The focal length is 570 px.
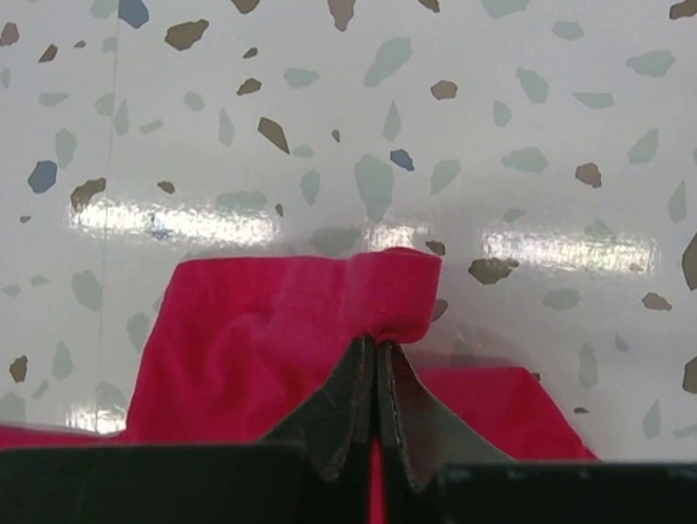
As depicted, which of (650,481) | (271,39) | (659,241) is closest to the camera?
(650,481)

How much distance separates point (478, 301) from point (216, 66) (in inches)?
5.73

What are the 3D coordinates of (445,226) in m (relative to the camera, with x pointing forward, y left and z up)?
(0.226, -0.039, 0.014)

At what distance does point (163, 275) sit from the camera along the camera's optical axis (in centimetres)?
24.7

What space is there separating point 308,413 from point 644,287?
0.172m

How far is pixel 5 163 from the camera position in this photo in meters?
0.258

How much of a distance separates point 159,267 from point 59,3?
121 mm

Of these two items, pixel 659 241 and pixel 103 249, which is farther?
pixel 103 249

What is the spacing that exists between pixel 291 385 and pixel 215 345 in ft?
0.120

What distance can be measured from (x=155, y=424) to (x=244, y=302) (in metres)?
0.063

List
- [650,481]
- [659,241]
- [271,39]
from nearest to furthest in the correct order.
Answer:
[650,481], [659,241], [271,39]

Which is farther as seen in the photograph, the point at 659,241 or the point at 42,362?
the point at 42,362

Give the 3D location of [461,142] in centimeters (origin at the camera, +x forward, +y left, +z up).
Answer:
(22.4, -4.5, 4.8)

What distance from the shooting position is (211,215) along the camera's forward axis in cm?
24.2

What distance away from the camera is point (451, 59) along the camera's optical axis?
8.84 inches

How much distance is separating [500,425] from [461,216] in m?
0.084

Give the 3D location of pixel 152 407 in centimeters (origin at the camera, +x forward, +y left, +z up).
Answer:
(23.5, 8.1, -6.0)

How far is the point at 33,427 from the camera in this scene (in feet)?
0.847

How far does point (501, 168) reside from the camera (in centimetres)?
22.2

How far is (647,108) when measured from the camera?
21.2cm

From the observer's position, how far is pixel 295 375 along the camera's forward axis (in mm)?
223

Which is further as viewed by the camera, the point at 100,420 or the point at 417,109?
the point at 100,420

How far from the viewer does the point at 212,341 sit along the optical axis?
0.777ft
